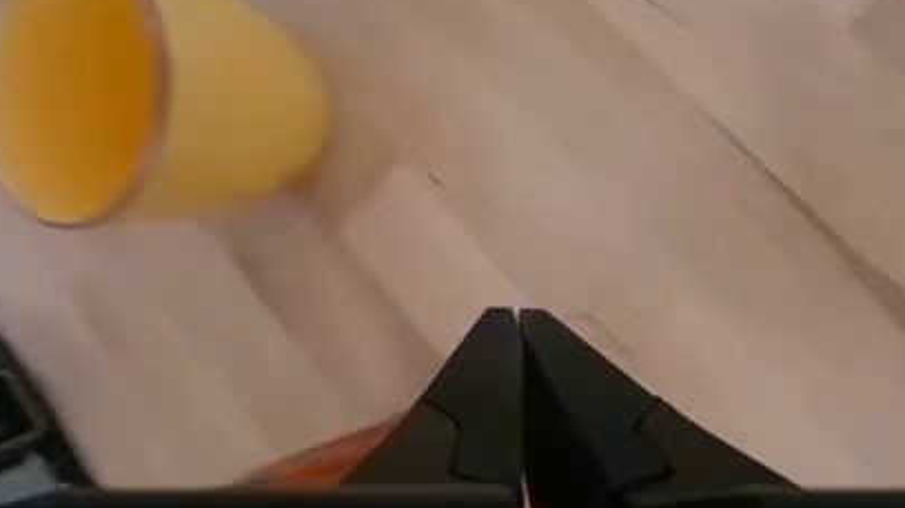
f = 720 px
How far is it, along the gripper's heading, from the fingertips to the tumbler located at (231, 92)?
0.134 metres.
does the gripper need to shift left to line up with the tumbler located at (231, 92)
Yes.
